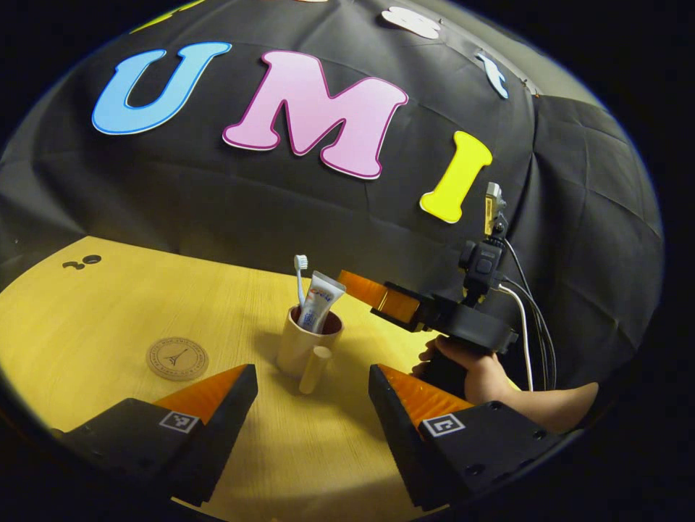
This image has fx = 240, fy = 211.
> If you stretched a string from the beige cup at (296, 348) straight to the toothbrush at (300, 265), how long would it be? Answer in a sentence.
The distance is about 12.6 cm.
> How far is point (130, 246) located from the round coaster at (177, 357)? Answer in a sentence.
The distance is about 43.7 cm.
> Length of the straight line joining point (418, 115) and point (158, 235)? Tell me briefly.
Best guess: 72.8 cm.
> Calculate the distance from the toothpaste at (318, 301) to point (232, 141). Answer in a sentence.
My estimate is 39.4 cm.
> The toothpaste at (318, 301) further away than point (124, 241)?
Nope
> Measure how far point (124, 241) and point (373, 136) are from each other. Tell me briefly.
approx 69.0 cm
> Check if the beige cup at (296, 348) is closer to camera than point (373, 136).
Yep
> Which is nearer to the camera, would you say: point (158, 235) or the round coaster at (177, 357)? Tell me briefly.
The round coaster at (177, 357).
